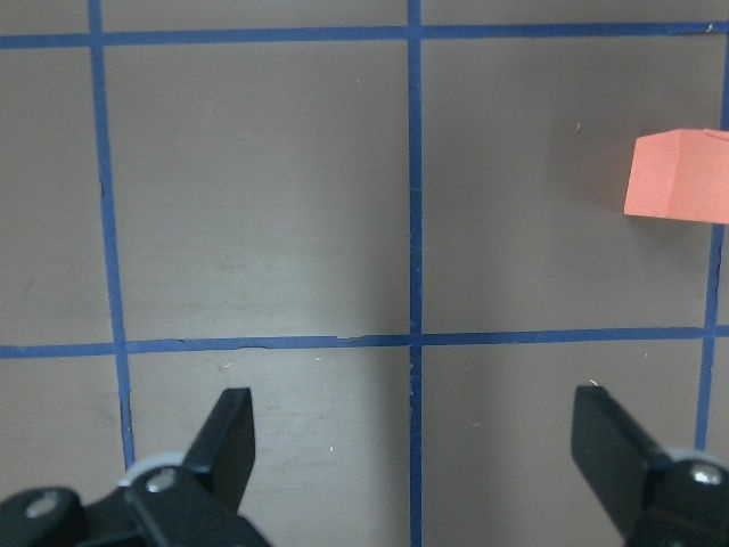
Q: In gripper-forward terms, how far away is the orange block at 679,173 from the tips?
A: Looks like 22.2 cm.
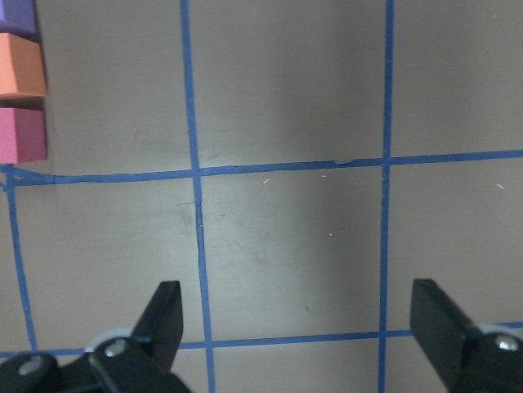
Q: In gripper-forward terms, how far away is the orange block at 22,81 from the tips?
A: Looks like 27.6 cm.
